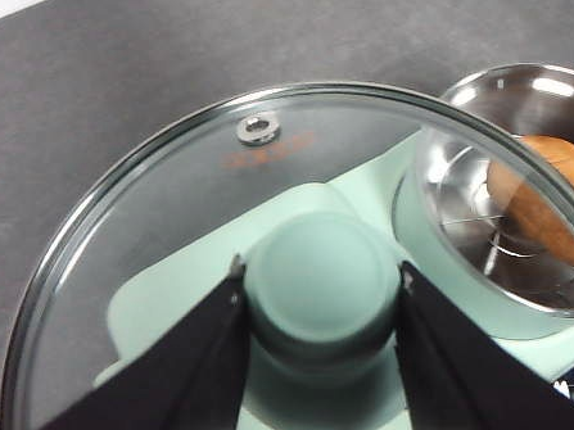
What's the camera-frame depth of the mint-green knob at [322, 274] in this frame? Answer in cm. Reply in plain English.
Relative to the camera, the mint-green knob at [322, 274] sits at a depth of 10.9 centimetres.
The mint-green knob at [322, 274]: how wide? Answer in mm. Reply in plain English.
Edge to edge, the mint-green knob at [322, 274] spans 27 millimetres.
